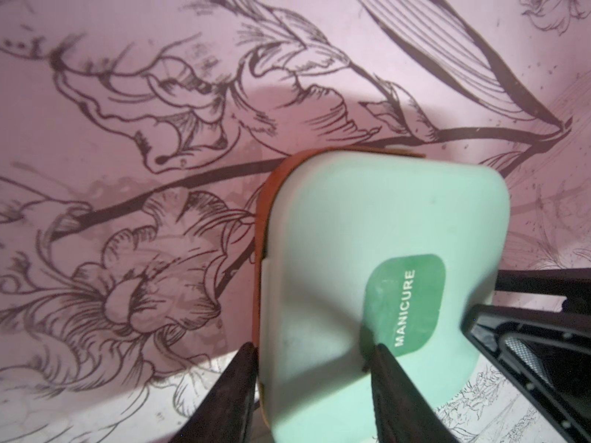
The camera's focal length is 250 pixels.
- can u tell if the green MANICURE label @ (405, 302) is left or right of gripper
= right
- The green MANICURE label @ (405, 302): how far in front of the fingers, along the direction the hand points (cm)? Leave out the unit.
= 0.8
